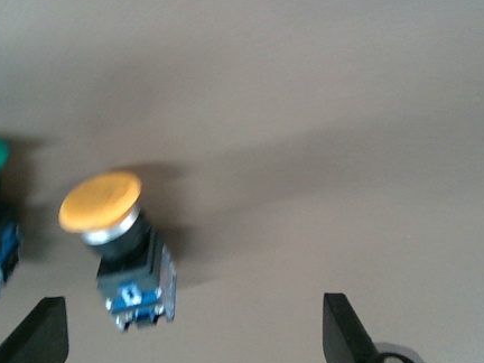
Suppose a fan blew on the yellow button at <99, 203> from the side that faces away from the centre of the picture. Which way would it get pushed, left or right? Right
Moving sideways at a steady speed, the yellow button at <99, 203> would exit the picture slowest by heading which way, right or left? Right
